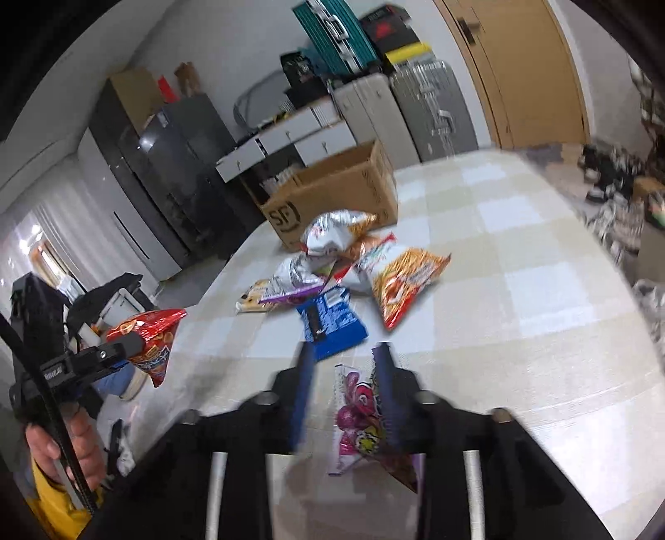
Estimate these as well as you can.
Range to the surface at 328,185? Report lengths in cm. 34.7 cm
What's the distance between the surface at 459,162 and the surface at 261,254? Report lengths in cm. 48.6 cm
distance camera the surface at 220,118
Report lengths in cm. 172.3 cm
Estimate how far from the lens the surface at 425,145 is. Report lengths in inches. 47.6 in
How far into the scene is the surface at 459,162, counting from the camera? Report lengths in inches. 18.3 in
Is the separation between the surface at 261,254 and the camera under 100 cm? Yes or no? yes
